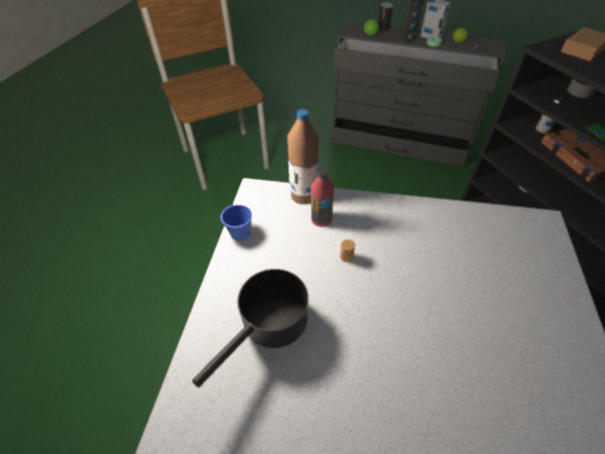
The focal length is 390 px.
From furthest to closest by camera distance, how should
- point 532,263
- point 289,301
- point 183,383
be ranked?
point 532,263 → point 289,301 → point 183,383

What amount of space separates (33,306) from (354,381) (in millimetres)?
1534

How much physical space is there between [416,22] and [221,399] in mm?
1904

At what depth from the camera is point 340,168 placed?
2.283m

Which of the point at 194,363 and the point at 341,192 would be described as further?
the point at 341,192

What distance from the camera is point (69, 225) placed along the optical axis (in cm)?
202.1

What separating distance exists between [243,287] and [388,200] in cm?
57.4

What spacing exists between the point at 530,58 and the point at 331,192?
41.00 inches

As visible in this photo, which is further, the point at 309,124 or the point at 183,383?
the point at 309,124

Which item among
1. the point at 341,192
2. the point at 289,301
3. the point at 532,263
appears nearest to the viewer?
the point at 289,301

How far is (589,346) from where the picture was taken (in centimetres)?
93.4

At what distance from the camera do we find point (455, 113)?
2.149 m

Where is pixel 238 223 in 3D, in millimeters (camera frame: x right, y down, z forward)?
(-195, -10, 1196)

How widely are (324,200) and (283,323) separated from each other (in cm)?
35.7

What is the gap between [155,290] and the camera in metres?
1.755

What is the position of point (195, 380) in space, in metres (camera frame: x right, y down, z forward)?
(-0.211, 0.303, 0.770)

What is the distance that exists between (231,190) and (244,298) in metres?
1.283

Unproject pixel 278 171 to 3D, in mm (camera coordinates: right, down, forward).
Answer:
(-140, -322, 2275)

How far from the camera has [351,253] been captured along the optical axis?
1.074 m

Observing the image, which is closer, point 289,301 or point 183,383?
point 183,383

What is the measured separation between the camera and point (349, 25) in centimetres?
213.7

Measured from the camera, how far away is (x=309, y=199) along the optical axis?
1242 mm

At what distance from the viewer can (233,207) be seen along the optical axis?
1156 millimetres
